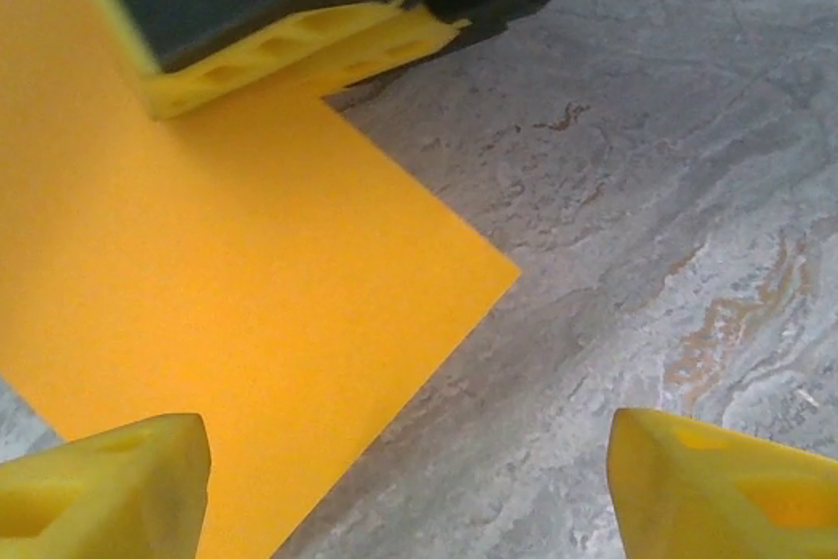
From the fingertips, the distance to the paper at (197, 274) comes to 61 mm.
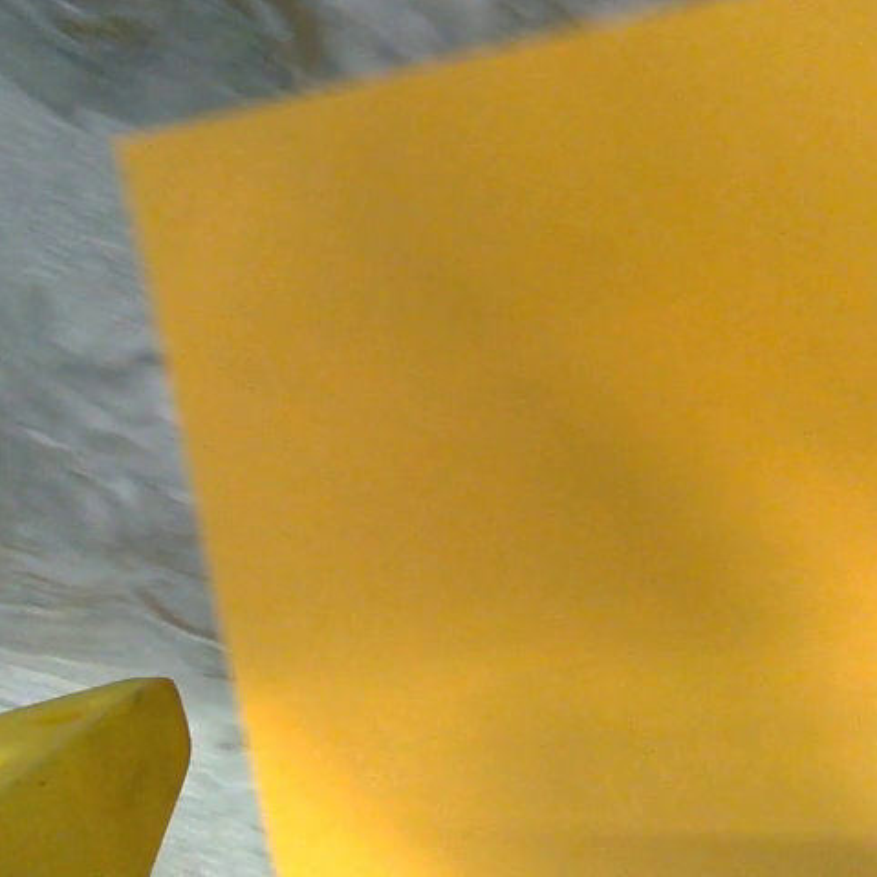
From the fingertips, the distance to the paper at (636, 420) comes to 59 mm.
